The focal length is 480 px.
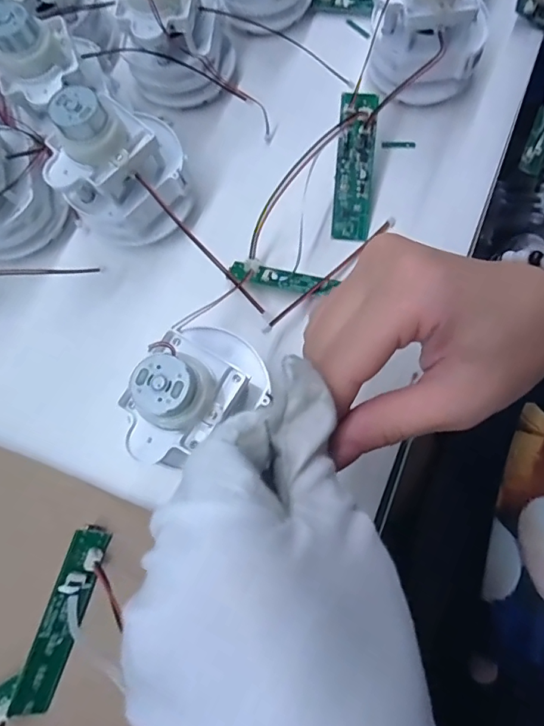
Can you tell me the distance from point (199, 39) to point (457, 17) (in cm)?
15.3

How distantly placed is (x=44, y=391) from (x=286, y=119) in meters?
0.225

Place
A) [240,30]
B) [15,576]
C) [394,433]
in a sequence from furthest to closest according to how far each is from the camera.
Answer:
1. [15,576]
2. [240,30]
3. [394,433]

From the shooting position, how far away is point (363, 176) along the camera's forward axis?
0.270m

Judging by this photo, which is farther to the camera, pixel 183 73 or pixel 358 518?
pixel 183 73

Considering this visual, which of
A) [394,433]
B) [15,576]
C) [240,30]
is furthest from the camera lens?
[15,576]

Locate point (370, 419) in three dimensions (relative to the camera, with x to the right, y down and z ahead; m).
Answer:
(0.034, 0.019, 0.159)

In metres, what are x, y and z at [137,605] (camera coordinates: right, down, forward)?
(-0.029, 0.053, 0.112)

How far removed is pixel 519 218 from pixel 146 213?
0.520 m

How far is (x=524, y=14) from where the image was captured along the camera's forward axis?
29.1 centimetres

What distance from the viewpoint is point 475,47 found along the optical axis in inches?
10.40

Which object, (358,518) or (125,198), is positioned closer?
(358,518)

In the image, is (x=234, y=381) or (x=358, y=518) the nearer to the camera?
(x=358, y=518)

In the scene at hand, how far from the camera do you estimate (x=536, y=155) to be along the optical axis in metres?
0.361

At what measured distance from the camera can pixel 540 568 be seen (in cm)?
29.9

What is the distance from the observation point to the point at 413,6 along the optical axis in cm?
24.7

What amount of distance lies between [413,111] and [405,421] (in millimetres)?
234

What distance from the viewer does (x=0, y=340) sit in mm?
296

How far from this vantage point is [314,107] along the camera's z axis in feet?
0.984

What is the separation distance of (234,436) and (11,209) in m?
0.224

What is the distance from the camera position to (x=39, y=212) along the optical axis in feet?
0.928

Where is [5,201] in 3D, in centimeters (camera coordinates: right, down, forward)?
(-14.7, -9.0, 27.2)
